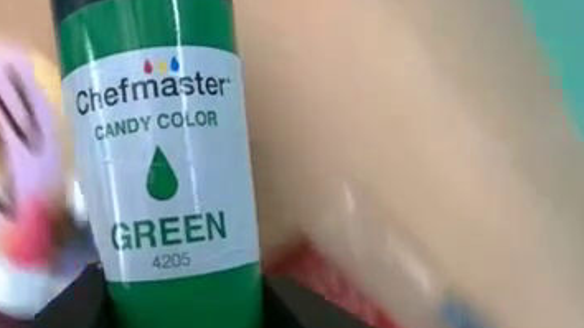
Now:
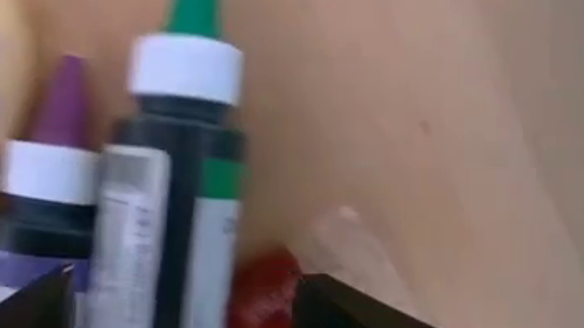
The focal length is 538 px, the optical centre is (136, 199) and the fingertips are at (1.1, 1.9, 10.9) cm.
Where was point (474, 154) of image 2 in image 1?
[445, 151]
